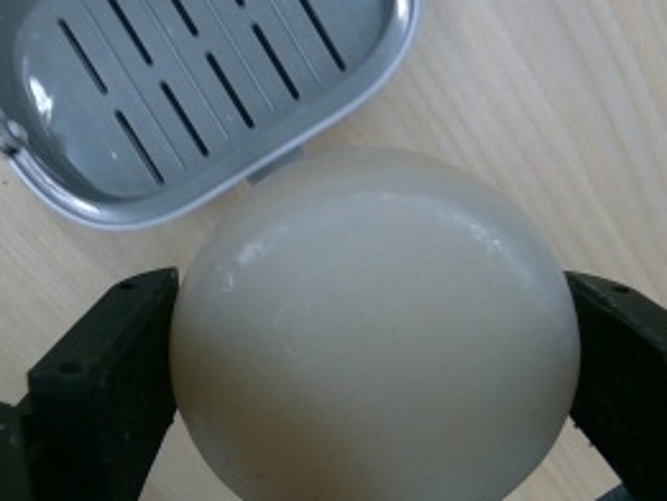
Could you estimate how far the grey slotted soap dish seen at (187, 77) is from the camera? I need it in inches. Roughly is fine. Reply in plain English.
Relative to the camera, the grey slotted soap dish seen at (187, 77) sits at a depth of 7 in.
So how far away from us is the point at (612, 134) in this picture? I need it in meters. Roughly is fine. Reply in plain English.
In camera coordinates, the point at (612, 134) has a depth of 0.23 m.
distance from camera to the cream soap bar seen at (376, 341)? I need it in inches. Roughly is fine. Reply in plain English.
The cream soap bar seen at (376, 341) is at a depth of 3 in.
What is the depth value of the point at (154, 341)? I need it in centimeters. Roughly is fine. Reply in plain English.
The point at (154, 341) lies at roughly 8 cm from the camera.
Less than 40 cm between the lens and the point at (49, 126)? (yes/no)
yes
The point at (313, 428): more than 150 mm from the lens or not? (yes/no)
no
